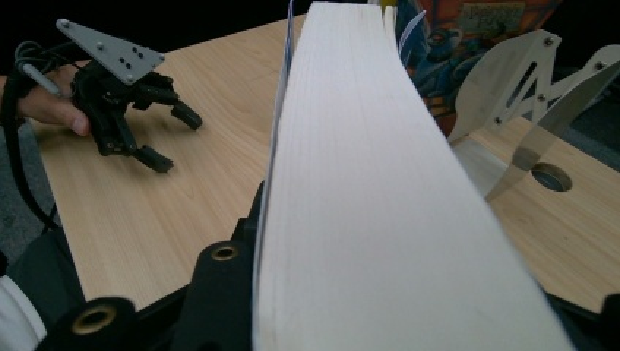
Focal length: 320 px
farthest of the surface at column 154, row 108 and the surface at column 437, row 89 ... surface at column 154, row 108
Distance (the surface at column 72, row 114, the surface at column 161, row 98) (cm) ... 9
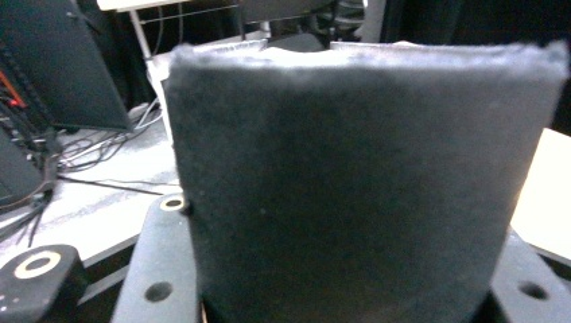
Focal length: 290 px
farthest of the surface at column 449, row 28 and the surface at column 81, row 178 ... surface at column 81, row 178
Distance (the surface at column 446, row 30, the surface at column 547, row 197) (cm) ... 104
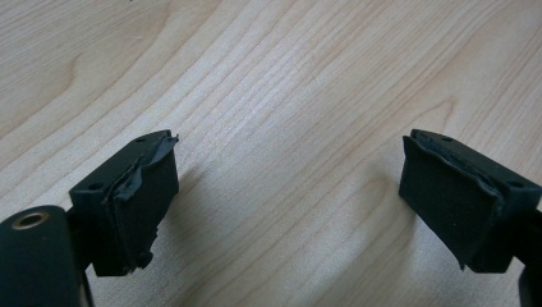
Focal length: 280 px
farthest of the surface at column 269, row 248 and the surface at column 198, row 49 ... surface at column 198, row 49
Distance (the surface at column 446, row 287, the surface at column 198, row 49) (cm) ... 13
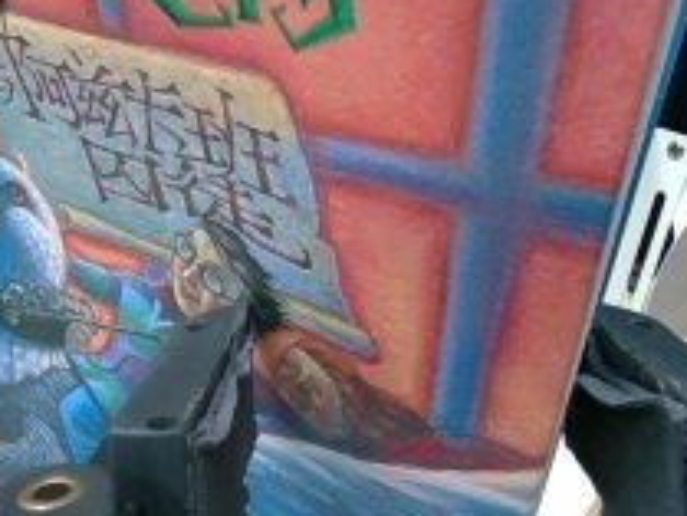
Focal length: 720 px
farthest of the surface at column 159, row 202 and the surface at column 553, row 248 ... surface at column 159, row 202
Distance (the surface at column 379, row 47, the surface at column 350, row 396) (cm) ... 4
